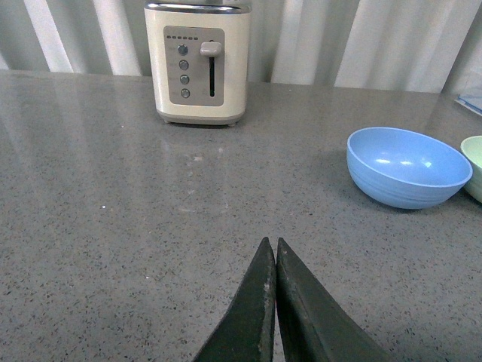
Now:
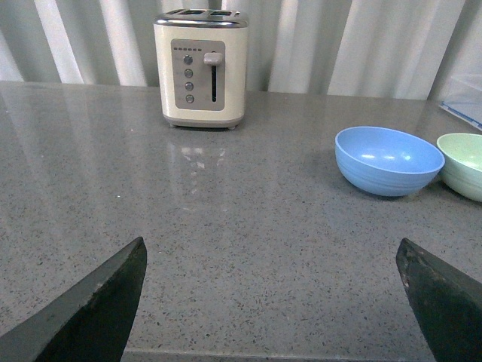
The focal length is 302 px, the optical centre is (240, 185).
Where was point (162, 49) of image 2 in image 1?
[154, 37]
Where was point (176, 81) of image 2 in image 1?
[170, 74]
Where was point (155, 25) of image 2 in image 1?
[146, 10]
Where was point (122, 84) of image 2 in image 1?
[114, 73]
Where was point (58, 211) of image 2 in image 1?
[34, 225]
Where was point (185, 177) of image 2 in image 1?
[179, 183]
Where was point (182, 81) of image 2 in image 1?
[177, 73]
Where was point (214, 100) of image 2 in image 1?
[212, 95]
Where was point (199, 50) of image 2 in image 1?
[196, 38]
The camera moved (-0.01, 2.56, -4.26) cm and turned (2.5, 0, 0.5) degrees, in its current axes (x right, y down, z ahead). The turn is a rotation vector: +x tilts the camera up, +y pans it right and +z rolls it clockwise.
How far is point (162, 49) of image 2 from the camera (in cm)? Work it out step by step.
Same point in image 1: (154, 37)
Lens distortion: small
Without the rotation = (154, 37) rotated by (-2.5, 0, -0.5) degrees = (155, 54)
Shift in x = 155 - 162 = -7 px, too small to triangulate
Estimated depth ≈ 47.4 cm
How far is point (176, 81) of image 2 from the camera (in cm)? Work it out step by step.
Same point in image 1: (170, 74)
Lens distortion: small
Without the rotation = (170, 74) rotated by (-2.5, 0, -0.5) degrees = (170, 89)
Shift in y = 89 - 81 = 8 px, too small to triangulate
Estimated depth ≈ 49.5 cm
